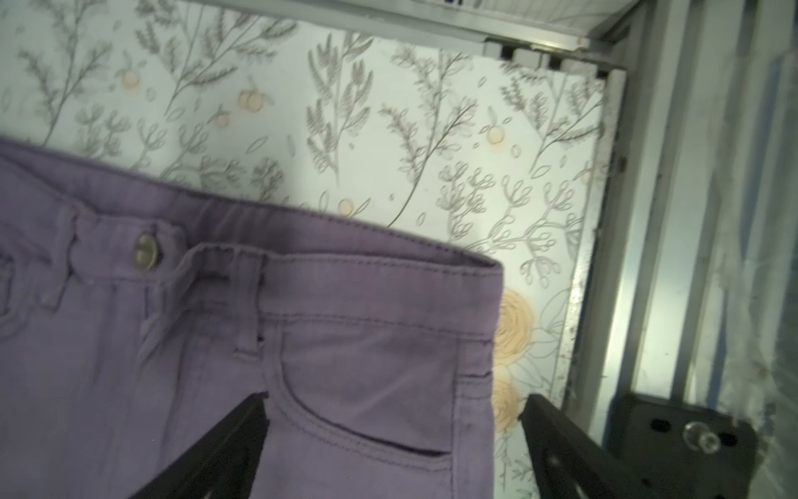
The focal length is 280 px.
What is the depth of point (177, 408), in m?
0.150
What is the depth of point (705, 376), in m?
0.153
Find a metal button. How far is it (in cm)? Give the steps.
Pixel: (145, 251)
Edges: (146, 233), (146, 269)
Size in pixels = 269 - 233 = 36 px
Physical size ≈ 1.8 cm
Depth = focal length * physical size / size in pixels = 280 * 1.8 / 36 = 14.0 cm
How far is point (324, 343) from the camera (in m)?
0.147
